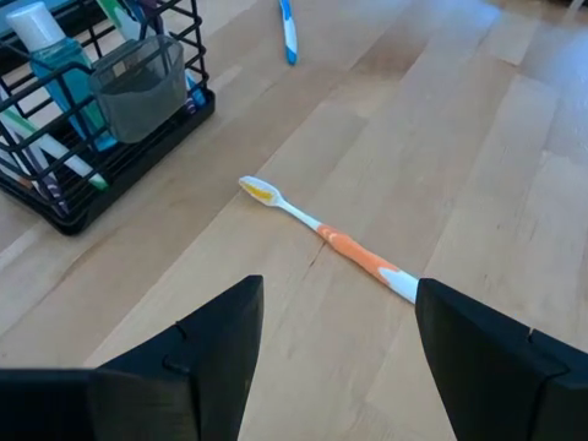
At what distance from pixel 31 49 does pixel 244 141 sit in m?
0.15

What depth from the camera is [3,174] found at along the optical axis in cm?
25.8

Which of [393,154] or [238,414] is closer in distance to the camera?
[238,414]

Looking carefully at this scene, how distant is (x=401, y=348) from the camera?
23.4cm

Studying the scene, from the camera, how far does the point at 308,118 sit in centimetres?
34.3

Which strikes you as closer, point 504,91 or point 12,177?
point 12,177

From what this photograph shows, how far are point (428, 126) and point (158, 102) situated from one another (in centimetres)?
22.6

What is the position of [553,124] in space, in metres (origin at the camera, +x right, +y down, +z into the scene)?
(0.240, -0.089, 0.360)

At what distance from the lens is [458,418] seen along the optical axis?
0.08 m

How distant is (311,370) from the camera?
22.4 centimetres

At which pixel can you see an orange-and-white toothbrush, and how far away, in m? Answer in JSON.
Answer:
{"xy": [330, 235], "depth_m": 0.271}

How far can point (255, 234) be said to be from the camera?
0.27m

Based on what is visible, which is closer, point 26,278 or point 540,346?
point 540,346

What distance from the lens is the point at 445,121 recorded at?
0.35 m

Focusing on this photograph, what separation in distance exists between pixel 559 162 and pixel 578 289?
0.408 feet

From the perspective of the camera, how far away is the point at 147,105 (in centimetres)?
23.8

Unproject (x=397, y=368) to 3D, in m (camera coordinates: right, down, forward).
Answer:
(0.060, 0.086, 0.227)

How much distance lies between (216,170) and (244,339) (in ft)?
0.76
